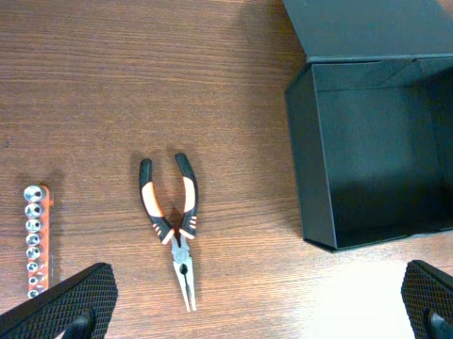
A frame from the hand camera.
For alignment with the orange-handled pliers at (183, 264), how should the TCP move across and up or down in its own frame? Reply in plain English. Shift 0.080 metres to the left and 0.155 metres down.
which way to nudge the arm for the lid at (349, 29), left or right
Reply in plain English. That's right.
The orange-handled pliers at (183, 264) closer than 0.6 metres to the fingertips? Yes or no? yes
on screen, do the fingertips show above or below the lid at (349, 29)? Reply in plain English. The fingertips appear below the lid at (349, 29) in the picture.
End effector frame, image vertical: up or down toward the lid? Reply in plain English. Nudge it up.
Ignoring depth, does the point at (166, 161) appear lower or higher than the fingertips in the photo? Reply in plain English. The point at (166, 161) is higher in the photo.
